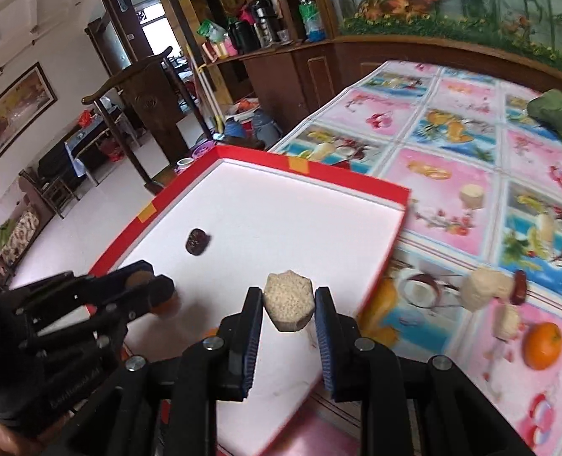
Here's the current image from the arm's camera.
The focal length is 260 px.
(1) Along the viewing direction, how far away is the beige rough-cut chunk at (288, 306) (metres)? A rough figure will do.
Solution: 0.11 meters.
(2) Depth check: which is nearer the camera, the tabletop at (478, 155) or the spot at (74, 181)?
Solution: The tabletop at (478, 155).
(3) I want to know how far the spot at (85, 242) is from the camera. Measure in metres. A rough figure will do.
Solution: 1.91 meters.
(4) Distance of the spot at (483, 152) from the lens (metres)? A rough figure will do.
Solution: 0.25 meters.
